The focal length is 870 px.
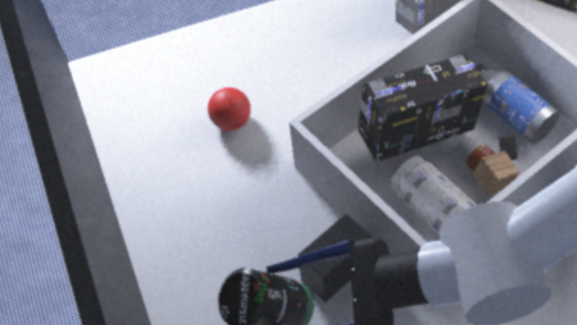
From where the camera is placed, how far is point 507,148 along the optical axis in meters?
1.289

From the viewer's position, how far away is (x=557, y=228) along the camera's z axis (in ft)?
2.711

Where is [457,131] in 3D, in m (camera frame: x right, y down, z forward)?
(0.261, -0.047, 1.334)

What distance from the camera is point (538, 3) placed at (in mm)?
1538

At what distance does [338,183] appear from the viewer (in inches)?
49.82

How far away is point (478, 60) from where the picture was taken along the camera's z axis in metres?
1.472

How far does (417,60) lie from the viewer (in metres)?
1.397

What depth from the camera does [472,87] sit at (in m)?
1.260

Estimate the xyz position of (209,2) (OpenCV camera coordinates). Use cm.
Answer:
(-23.9, -49.4, 278.4)

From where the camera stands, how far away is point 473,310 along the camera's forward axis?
0.837 meters

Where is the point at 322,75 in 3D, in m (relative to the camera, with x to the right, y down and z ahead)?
(0.060, -0.145, 1.481)

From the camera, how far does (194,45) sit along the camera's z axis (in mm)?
1539
